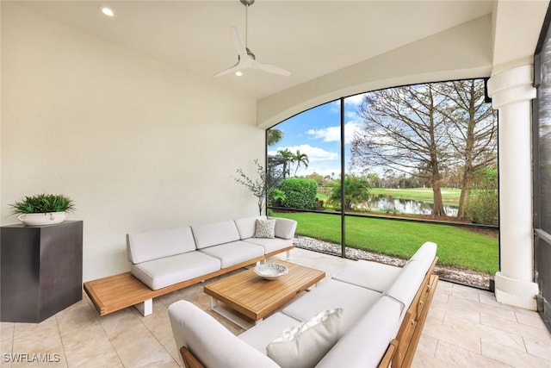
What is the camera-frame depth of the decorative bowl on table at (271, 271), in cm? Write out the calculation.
Edge pixels: (253, 271), (288, 271)
Physical size across the view ≈ 40.1 cm
Size in the image = 288 − 253 = 35 px
Focal length ≈ 220 px
Depth = focal length × physical size ÷ size in the image = 220 × 40.1 ÷ 35 = 252.1 cm
